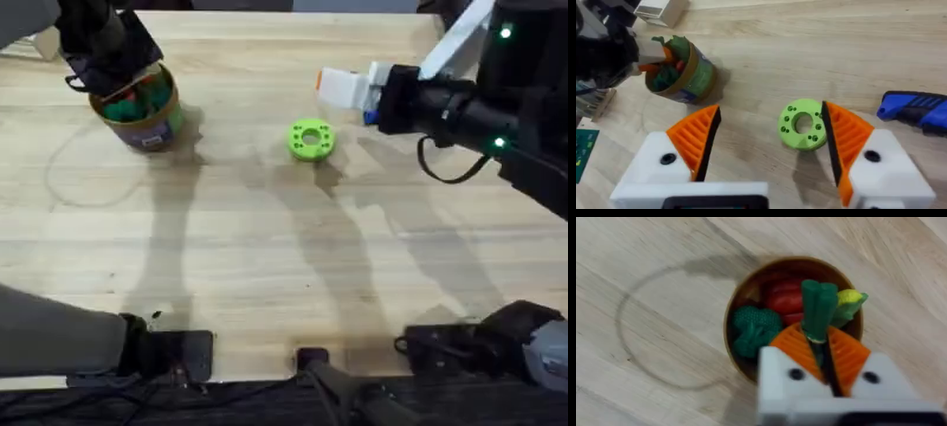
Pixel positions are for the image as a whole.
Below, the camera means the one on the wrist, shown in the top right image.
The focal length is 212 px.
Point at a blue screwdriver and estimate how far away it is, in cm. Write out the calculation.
Location: (915, 107)
Opposite edges: (911, 125), (916, 91)
Apparent span = √((916 - 911)² + (125 - 91)²) = 34 px
Physical span ≈ 4.5 cm
Distance from the camera = focal length × physical span / apparent span = 212 × 4.5 / 34 = 28.1 cm
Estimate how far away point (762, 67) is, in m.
0.469
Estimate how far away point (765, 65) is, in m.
0.467
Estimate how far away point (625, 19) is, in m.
2.257
